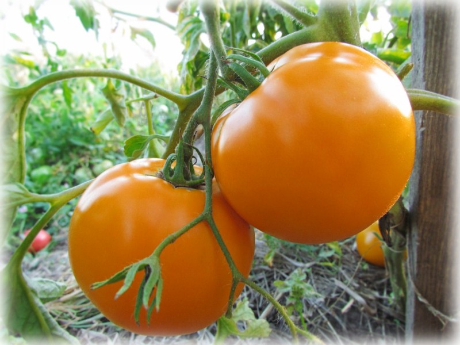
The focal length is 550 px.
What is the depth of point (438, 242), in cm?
31.1
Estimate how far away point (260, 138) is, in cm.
19.6
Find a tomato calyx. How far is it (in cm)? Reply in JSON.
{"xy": [183, 168], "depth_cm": 22.9}
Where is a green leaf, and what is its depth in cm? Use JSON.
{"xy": [28, 310], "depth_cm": 27.4}
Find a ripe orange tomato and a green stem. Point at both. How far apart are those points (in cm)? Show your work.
Ripe orange tomato: pixel (318, 145), depth ≈ 19.1 cm
Green stem: pixel (101, 73), depth ≈ 28.3 cm
Gap across the image ≈ 10.6 cm
Depth gap = 28.3 − 19.1 = 9.2 cm
Distance = √(gap across the image² + depth gap²) = √(10.6² + 9.2²) = 14.0 cm
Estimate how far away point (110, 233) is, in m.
0.214
